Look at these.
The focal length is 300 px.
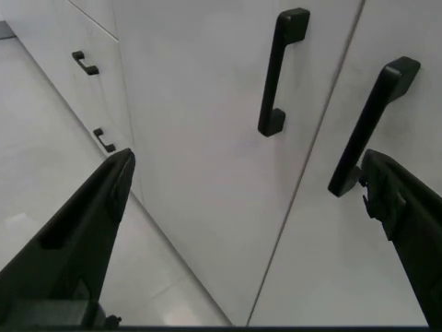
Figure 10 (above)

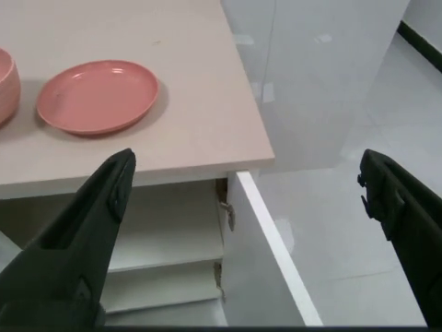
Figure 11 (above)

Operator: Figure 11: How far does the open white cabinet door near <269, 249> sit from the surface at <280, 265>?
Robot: 2.2 centimeters
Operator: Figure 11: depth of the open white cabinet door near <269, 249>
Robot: 30.6 centimeters
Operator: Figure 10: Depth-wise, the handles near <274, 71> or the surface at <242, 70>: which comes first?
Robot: the handles near <274, 71>
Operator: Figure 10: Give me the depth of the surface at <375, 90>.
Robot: 16.2 centimeters
